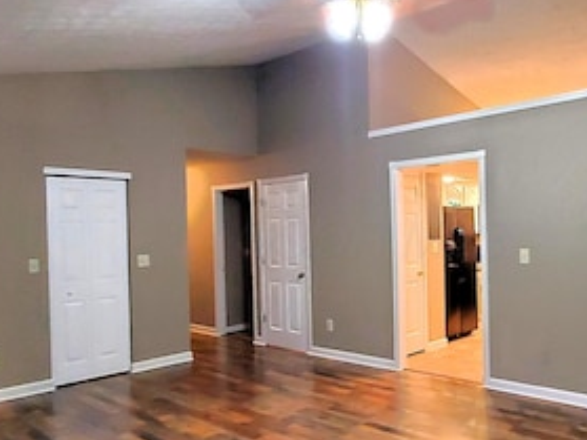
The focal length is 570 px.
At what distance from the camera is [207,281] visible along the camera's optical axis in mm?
7953

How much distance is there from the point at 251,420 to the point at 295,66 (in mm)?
3913

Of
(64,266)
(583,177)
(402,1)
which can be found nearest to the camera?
(583,177)

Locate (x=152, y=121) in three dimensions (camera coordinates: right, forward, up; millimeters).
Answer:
(-1376, 6063, 993)

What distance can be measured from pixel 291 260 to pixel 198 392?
208cm

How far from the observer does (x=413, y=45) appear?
5.92 metres

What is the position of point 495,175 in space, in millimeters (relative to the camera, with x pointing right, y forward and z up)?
(1684, 4527, 365)

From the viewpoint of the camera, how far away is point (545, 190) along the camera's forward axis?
419 centimetres

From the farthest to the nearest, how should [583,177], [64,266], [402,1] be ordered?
[64,266]
[402,1]
[583,177]

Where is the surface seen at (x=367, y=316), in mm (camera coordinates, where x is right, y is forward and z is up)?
(774, 5695, -986)

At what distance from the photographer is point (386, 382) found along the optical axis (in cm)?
495

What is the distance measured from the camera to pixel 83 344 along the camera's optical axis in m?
5.63

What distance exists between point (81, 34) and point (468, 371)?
415cm

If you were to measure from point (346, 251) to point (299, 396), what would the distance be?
177 cm

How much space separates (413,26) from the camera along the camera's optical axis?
18.3 feet

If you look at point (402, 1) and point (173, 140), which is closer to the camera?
point (402, 1)

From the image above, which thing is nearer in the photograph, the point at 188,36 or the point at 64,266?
the point at 188,36

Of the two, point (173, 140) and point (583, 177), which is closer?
point (583, 177)

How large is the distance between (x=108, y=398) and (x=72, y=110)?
260cm

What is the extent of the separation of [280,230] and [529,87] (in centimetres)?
328

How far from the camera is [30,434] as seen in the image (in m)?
4.14

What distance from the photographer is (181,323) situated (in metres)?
6.21

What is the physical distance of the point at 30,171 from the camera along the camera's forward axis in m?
5.32
